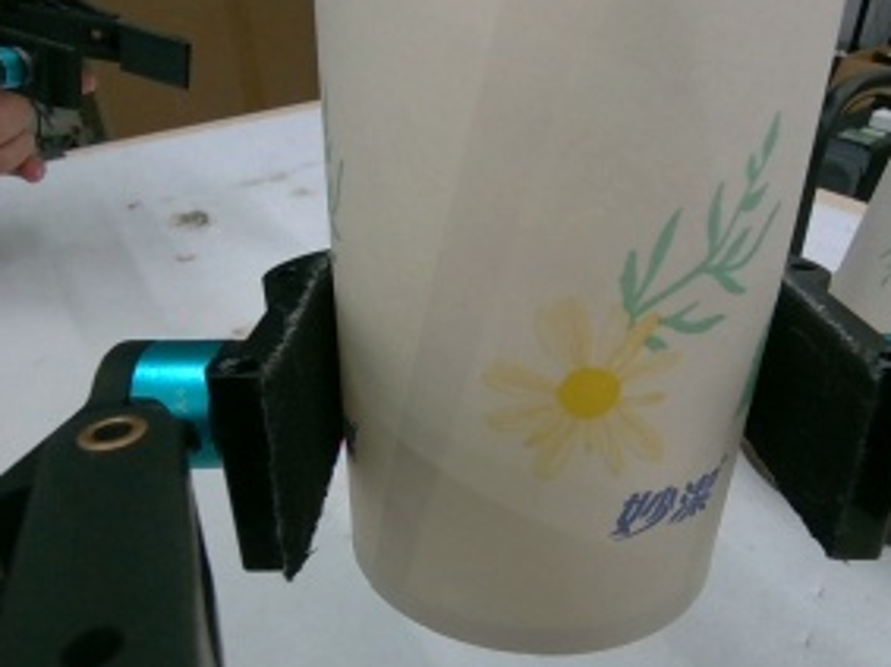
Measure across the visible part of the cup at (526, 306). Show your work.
Real size ~ 4.7 cm
Edge pixels: (338, 306), (772, 306)
Size in the image = 772 - 338 = 434 px
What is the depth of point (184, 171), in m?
0.503
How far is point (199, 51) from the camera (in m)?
1.736
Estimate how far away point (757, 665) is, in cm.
19.0
